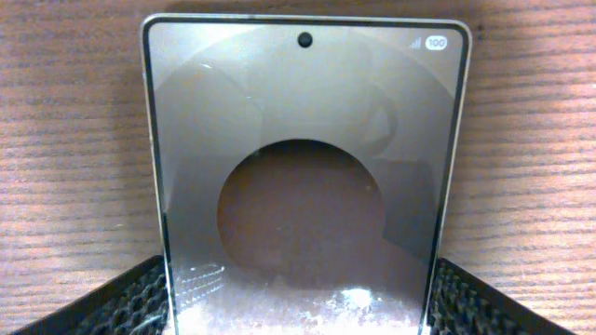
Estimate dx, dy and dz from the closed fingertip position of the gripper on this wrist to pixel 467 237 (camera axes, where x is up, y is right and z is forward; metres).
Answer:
(0.011, 0.054, 0.000)

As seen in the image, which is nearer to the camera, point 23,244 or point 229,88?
point 229,88

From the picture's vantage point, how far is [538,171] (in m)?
0.090

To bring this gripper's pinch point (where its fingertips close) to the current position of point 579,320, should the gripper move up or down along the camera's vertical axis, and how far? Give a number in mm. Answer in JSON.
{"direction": "down", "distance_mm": 19}

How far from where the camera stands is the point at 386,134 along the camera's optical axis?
0.077 m

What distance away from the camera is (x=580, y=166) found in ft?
0.294

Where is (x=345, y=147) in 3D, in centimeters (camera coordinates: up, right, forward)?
(0.5, 1.2, 7.8)

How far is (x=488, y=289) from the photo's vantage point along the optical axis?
72 mm

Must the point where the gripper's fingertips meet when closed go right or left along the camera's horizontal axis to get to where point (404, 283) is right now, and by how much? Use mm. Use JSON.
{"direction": "right", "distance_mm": 32}

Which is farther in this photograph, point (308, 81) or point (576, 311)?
point (576, 311)

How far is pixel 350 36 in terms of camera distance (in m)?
0.070

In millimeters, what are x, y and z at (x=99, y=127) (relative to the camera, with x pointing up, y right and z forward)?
(12, -58, 86)

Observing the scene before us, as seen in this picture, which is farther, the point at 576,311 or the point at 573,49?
the point at 576,311

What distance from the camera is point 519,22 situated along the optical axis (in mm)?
79

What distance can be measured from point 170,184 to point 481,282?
83mm

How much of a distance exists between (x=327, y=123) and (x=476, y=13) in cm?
4.9

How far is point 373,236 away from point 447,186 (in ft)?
0.080

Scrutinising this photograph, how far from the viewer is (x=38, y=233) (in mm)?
94

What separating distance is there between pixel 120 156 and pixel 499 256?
0.122 meters

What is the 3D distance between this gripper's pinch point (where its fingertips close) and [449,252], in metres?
0.049

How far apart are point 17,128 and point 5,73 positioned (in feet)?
0.049

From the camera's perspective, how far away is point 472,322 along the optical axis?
75 mm

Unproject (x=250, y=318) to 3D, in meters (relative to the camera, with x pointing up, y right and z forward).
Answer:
(-0.046, -0.016, 0.093)

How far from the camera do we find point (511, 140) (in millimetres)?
87

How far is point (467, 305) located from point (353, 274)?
1.17 inches
